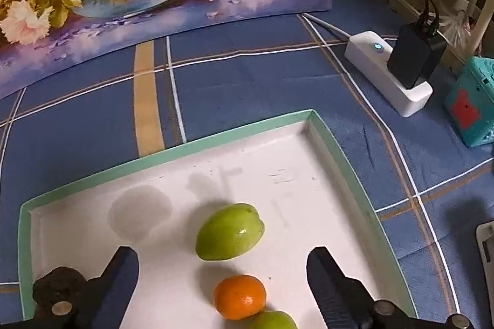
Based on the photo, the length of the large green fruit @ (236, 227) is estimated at 0.051 m.
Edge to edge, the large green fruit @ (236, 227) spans 0.034 m.
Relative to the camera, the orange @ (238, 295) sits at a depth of 0.173 m.
